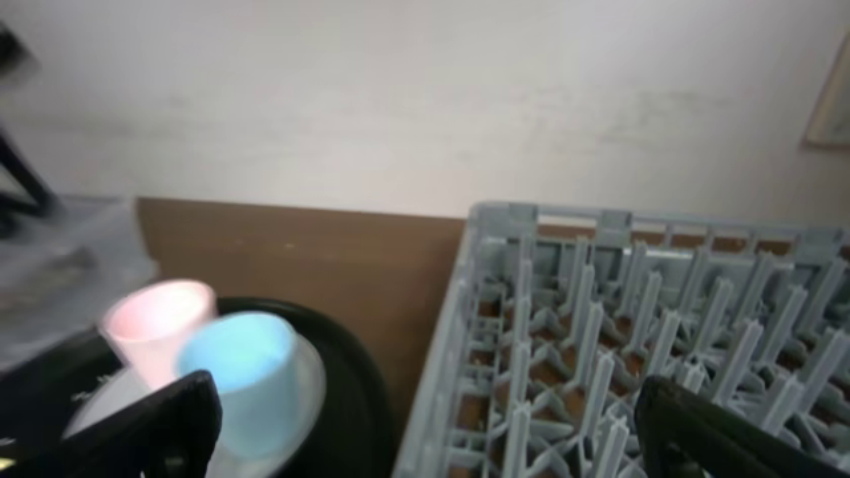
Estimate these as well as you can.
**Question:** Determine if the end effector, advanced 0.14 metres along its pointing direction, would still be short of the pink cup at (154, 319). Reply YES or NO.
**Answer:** YES

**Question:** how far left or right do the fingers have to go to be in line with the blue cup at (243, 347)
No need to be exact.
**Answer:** left: 0.14 metres

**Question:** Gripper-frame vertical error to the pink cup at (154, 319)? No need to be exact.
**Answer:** down: 0.13 metres

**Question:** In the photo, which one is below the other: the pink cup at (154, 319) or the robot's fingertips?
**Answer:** the robot's fingertips

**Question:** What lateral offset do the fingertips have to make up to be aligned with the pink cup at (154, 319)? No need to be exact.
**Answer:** left: 0.22 metres

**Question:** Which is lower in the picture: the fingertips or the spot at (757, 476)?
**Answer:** the spot at (757, 476)

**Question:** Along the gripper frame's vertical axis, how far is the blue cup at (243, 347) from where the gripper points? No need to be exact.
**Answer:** down: 0.14 metres

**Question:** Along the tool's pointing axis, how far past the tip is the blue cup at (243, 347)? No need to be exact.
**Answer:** 0.19 metres

